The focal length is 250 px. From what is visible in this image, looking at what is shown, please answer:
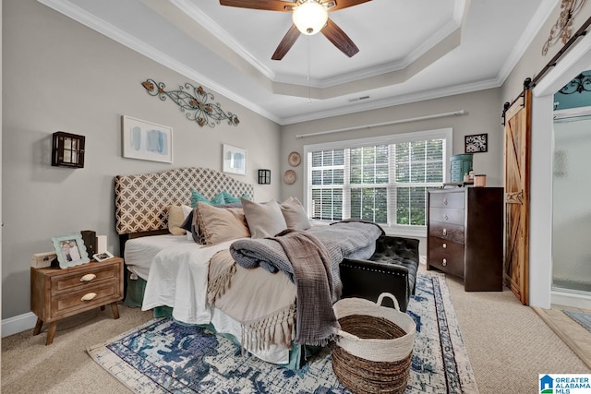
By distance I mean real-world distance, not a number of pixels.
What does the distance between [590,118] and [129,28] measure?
4.78 m

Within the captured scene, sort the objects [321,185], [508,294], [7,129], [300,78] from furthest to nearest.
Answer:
[321,185] > [300,78] > [508,294] > [7,129]

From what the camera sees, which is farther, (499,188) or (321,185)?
(321,185)

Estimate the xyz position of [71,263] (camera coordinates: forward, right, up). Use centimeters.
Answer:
(197, -175, -52)

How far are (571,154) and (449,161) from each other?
1.29 meters

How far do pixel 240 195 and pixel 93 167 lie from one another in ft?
6.55

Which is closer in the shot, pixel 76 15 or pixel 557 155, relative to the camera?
pixel 76 15

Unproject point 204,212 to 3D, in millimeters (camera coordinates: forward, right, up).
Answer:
(2344, -845, -146)

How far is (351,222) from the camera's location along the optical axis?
313 centimetres

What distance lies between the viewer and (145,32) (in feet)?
8.44

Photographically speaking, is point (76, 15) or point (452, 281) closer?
point (76, 15)

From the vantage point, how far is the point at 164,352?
1.71 meters

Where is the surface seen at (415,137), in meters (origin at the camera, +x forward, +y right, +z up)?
(4.07, 1.93, 0.97)

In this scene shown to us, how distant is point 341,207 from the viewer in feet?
15.8

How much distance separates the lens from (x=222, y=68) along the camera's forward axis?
321 cm

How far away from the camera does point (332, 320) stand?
1.44m

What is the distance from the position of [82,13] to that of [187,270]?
250 cm

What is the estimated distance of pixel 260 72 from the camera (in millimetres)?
3715

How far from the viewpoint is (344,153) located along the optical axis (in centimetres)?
475

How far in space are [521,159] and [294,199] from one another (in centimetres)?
248

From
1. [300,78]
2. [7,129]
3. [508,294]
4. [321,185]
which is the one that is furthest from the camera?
[321,185]

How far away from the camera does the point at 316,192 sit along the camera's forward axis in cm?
508

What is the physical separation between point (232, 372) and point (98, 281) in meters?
1.37
